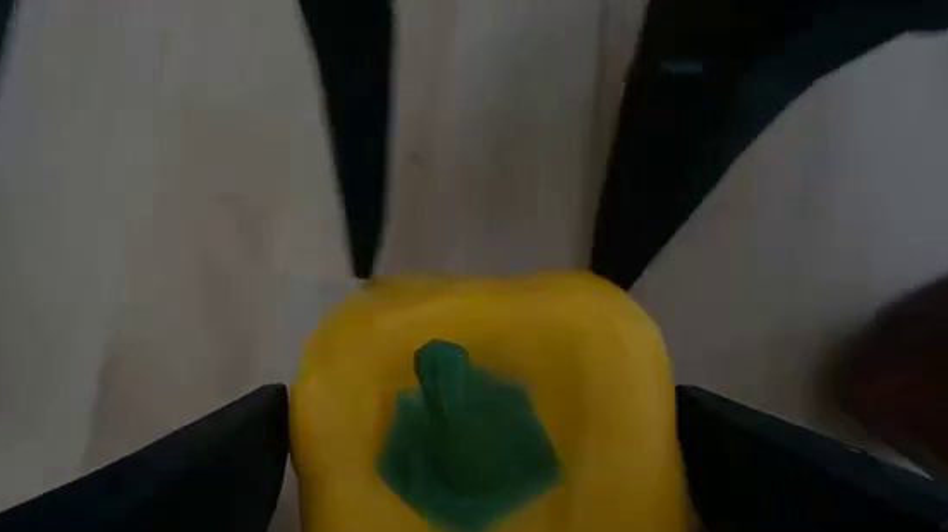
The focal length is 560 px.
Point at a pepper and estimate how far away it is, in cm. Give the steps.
Location: (490, 465)
Opposite edges: (292, 445), (677, 445)
Size in pixels = 677 - 292 = 385 px
True size ~ 6.5 cm
Distance from the camera = focal length * true size / size in pixels = 560 * 6.5 / 385 = 9.5 cm
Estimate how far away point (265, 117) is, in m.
0.177
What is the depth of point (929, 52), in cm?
16.9
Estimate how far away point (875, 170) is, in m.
0.165
